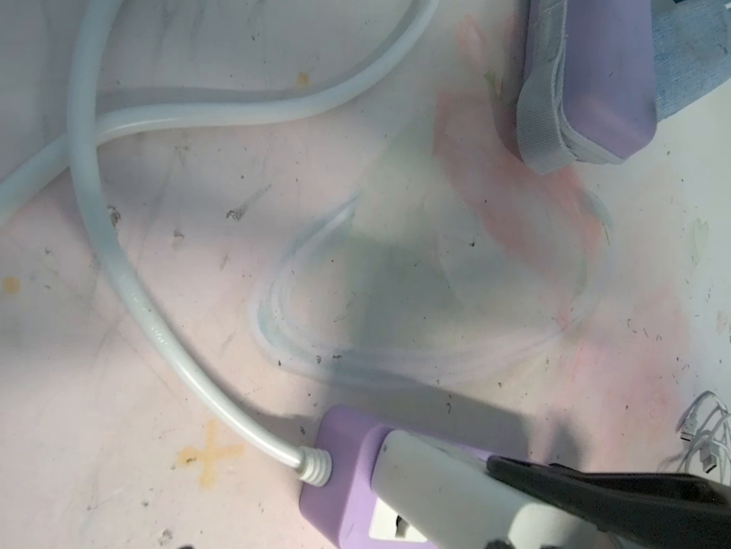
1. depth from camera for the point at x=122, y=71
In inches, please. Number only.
5.3
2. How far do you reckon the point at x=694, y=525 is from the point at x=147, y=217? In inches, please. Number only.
7.0
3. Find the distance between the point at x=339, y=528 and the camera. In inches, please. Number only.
5.7
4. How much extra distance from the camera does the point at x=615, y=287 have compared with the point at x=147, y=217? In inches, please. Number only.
7.0
